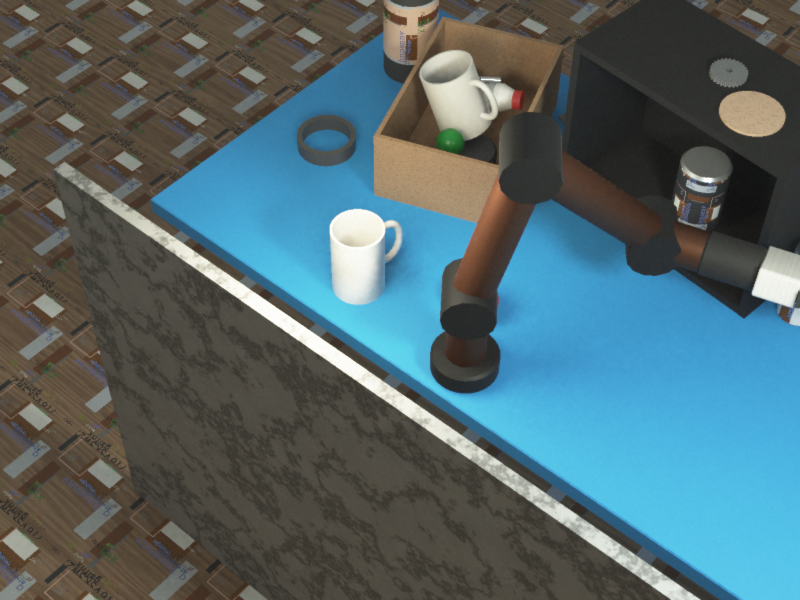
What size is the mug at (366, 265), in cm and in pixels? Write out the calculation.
True span ~ 13.0 cm
Edges: (366, 211), (366, 303)
Apparent span = 303 - 211 = 92 px
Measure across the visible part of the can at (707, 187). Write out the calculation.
True span ~ 7.0 cm
Edges: (676, 180), (725, 192)
Apparent span = sqrt((725 - 676)**2 + (192 - 180)**2) = 50 px
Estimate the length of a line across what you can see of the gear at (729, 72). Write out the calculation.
True span ~ 5.0 cm
Edges: (710, 69), (747, 76)
Apparent span = sqrt((747 - 710)**2 + (76 - 69)**2) = 38 px
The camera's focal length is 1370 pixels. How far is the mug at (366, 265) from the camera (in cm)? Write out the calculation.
Depth = focal length * true span / apparent span = 1370 * 13.0 / 92 = 193.6 cm
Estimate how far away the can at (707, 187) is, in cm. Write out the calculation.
Depth = focal length * true span / apparent span = 1370 * 7.0 / 50 = 191.8 cm
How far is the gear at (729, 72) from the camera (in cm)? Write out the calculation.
Depth = focal length * true span / apparent span = 1370 * 5.0 / 38 = 180.3 cm
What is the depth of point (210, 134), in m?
3.125
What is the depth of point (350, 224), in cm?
191.6
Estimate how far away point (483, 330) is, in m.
1.742
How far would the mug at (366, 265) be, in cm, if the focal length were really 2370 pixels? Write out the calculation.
Depth = focal length * true span / apparent span = 2370 * 13.0 / 92 = 334.9 cm
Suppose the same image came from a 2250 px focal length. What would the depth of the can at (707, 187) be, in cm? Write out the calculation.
Depth = focal length * true span / apparent span = 2250 * 7.0 / 50 = 315.0 cm
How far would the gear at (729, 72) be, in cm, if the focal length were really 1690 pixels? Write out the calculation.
Depth = focal length * true span / apparent span = 1690 * 5.0 / 38 = 222.4 cm
